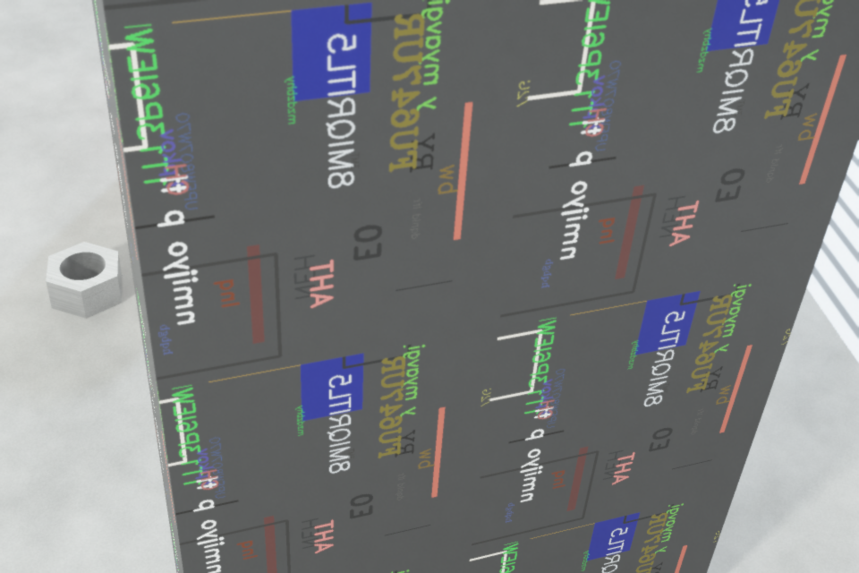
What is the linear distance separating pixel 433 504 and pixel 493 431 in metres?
0.032

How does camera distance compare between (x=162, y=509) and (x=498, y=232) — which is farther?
(x=162, y=509)

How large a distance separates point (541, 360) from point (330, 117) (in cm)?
10.5

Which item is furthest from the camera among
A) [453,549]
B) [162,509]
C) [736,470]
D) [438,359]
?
[162,509]

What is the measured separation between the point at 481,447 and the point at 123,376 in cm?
23.2

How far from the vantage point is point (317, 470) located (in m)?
0.316

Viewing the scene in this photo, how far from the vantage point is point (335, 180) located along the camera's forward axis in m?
0.255

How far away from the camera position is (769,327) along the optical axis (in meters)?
0.340

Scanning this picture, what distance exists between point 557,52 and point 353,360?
0.094 meters

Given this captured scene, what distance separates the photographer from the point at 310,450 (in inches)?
12.21

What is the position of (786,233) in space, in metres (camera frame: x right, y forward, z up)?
(0.098, 0.315, 0.015)

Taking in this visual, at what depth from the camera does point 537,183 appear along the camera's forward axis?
27.5 cm

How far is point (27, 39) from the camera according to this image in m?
0.731

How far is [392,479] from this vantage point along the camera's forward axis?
32.9 centimetres

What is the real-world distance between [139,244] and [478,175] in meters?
0.079

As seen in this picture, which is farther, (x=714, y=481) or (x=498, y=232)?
(x=714, y=481)

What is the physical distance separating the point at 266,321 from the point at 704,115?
0.117m

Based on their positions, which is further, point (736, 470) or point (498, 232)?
point (736, 470)

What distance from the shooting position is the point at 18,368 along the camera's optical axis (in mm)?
509

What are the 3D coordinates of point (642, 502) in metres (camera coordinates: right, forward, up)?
(0.070, 0.379, -0.071)

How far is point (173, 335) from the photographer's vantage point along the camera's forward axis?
0.269m

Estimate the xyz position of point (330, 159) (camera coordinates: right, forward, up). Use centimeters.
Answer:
(-2.2, 25.1, 2.8)

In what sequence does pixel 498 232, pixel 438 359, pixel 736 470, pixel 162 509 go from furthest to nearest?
pixel 162 509, pixel 736 470, pixel 438 359, pixel 498 232
